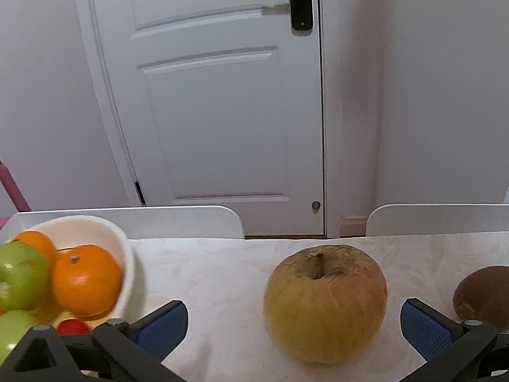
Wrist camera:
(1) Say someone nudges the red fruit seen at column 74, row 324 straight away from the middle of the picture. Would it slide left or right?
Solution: Left
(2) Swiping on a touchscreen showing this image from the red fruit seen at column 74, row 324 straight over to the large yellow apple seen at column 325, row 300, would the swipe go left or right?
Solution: Right
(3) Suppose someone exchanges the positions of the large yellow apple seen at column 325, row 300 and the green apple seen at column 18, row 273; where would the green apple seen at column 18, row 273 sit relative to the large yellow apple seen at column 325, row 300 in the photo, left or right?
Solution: Right
